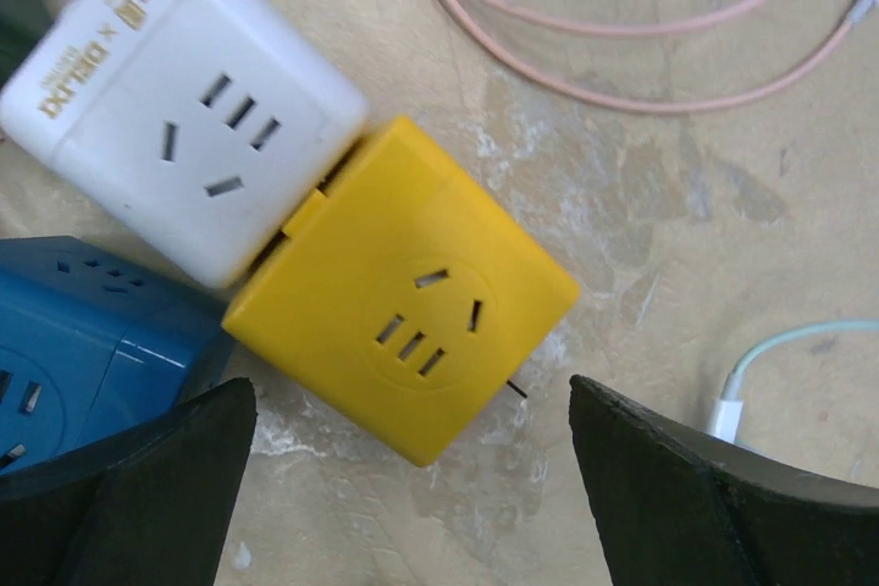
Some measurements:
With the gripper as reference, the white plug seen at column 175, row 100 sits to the left.
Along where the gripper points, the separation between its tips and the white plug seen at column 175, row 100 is 1.9 centimetres.
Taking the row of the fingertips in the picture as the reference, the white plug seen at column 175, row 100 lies above it.
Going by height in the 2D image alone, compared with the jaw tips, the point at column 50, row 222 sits higher.
